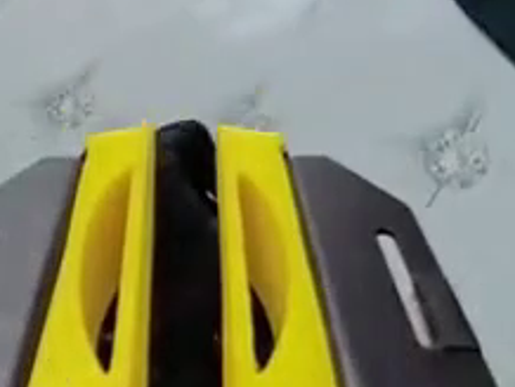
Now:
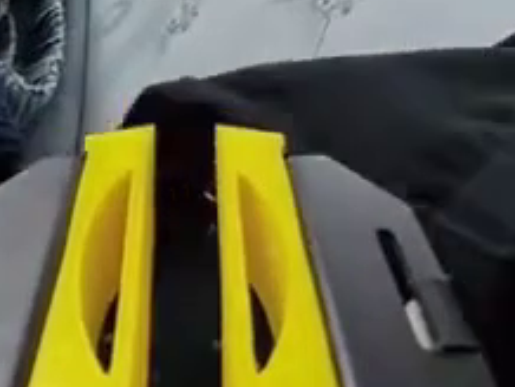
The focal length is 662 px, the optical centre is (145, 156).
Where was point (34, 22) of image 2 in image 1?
out of view
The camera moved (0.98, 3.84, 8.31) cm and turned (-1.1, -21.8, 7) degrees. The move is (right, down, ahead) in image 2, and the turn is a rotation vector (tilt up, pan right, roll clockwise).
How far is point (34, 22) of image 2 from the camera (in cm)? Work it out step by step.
Match in image 1: out of view, so can't triangulate
Depth ≈ 42.6 cm
